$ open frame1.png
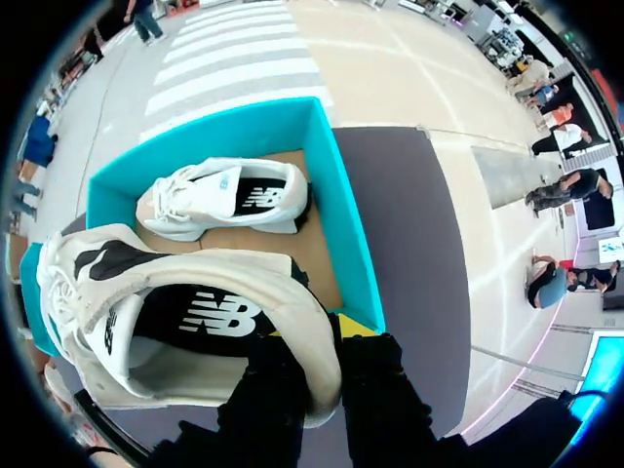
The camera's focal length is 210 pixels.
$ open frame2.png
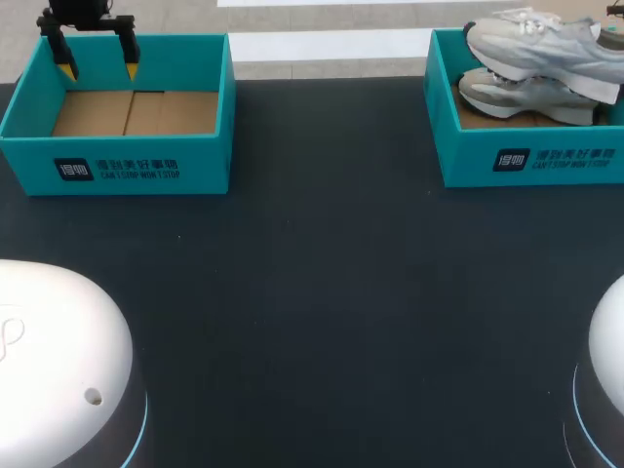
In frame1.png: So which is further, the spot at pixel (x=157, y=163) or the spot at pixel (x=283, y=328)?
spot at pixel (x=157, y=163)

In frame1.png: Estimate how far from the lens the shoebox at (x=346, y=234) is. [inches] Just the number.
9.4

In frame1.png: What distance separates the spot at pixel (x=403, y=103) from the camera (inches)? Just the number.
50.5

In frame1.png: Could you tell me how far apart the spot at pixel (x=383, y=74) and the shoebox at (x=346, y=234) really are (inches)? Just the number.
71.0

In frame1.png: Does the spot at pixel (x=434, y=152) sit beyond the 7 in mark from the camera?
Yes.

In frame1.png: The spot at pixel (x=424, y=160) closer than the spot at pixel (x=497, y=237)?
Yes.

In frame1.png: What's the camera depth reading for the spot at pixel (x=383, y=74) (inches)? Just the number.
50.2

